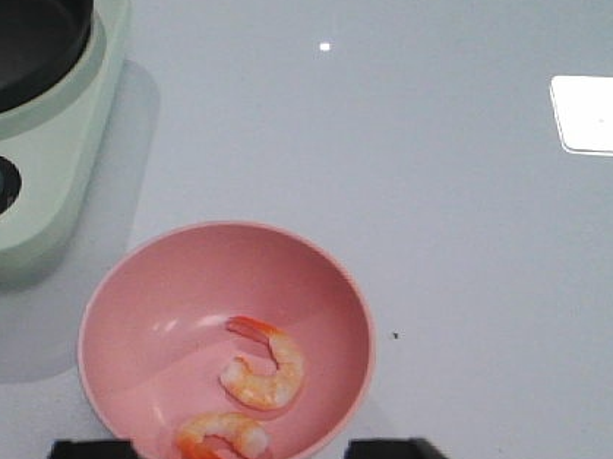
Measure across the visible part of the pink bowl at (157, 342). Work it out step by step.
Physical size ~ 13.2 cm
Opposite edges: (79, 351), (373, 351)
Size in the image = 373 - 79 = 294 px
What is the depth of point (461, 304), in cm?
39.8
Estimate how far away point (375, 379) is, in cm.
37.2
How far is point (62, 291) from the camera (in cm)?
41.5
